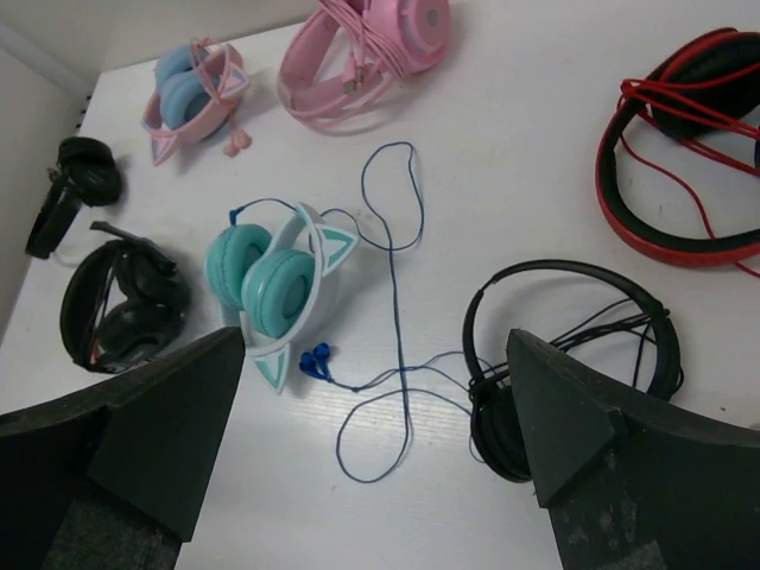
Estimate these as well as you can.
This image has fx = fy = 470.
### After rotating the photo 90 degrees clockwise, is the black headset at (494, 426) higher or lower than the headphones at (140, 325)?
lower

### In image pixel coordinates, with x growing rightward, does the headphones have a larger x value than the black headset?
no

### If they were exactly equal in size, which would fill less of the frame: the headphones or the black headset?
the headphones

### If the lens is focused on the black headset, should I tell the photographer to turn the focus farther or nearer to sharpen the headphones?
farther

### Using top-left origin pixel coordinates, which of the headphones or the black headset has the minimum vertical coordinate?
the headphones

